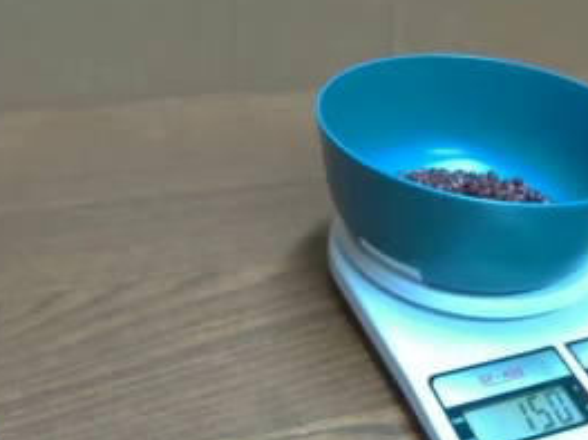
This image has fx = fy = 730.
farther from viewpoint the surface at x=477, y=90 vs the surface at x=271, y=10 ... The surface at x=271, y=10.
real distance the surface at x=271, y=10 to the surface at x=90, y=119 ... 17 cm.
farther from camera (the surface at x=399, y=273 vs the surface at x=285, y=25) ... The surface at x=285, y=25.
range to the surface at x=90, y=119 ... 58 cm.
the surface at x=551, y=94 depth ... 41 cm.
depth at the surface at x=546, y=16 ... 69 cm.
